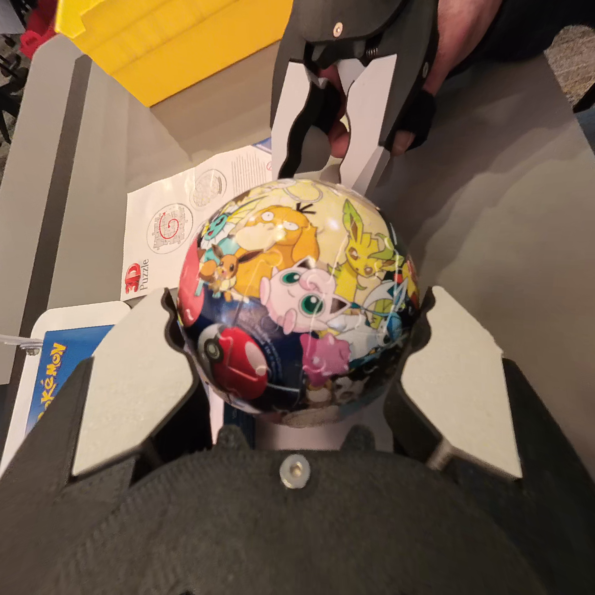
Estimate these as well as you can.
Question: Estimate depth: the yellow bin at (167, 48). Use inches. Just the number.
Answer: 11.5

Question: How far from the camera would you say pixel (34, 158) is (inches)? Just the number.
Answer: 16.8

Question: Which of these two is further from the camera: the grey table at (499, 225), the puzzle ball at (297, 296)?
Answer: grey table

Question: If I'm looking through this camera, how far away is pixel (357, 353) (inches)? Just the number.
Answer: 3.5

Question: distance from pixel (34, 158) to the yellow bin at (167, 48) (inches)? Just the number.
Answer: 13.0

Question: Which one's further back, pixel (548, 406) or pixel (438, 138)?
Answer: pixel (438, 138)

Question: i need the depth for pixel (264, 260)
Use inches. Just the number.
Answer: 3.5

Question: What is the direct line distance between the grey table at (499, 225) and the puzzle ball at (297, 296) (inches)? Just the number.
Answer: 7.5

